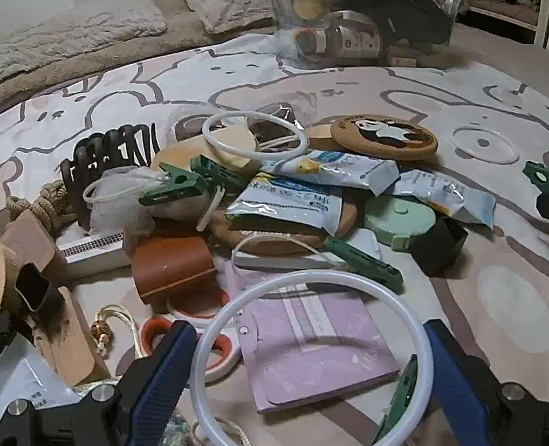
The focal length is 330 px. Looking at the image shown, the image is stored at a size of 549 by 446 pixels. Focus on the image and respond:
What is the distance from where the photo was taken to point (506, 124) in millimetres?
337

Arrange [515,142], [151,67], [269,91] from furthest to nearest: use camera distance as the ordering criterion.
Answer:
[151,67]
[269,91]
[515,142]

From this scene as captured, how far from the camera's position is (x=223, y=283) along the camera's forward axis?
0.592 ft

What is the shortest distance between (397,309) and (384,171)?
0.12m

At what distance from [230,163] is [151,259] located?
9.0 cm

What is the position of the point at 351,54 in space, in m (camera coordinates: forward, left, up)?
(0.516, -0.129, 0.296)

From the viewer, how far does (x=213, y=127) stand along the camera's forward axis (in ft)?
0.84

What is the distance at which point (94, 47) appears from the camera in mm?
647

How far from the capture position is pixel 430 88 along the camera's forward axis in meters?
0.44

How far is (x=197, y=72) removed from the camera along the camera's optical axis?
1.730ft

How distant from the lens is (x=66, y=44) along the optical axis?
2.046ft

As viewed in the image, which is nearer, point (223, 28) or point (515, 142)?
point (515, 142)

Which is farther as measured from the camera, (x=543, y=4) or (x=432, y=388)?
(x=543, y=4)

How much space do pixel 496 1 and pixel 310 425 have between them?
5.029 ft

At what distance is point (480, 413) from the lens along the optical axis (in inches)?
2.26

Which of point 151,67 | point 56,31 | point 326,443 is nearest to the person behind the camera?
point 326,443

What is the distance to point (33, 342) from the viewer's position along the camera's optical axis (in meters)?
0.14

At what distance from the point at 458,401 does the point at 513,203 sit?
0.22 meters

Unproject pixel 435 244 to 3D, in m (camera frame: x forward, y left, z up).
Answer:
(0.174, -0.092, -0.012)

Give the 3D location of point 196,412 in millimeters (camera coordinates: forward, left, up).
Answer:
(95, 27, -62)

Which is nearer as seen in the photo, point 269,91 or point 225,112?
point 225,112

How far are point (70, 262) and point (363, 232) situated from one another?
0.19 meters

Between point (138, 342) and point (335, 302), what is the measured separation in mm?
104
